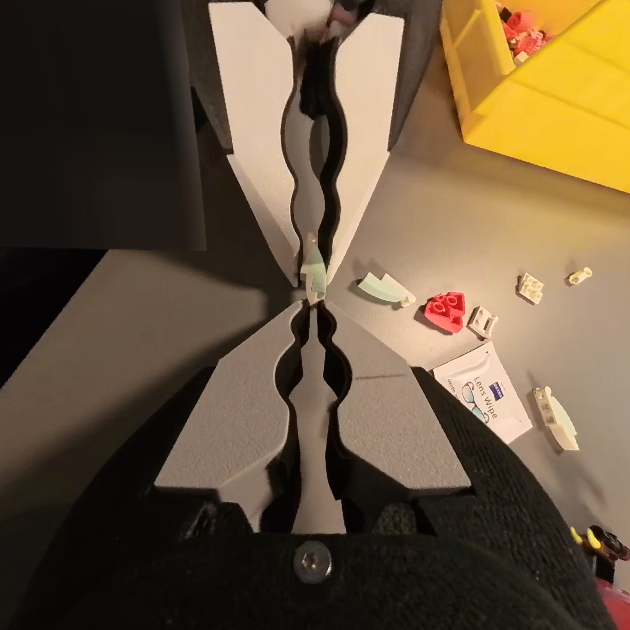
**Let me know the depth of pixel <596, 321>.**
The distance from the camera to pixel <596, 321> is 9.6 inches.

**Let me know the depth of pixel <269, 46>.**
The distance from the camera to pixel <269, 46> is 4.5 inches.

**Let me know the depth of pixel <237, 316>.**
The distance from the camera to pixel <237, 316> is 6.0 inches.

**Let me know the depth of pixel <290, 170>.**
The distance from the camera to pixel <290, 170> is 5.2 inches.

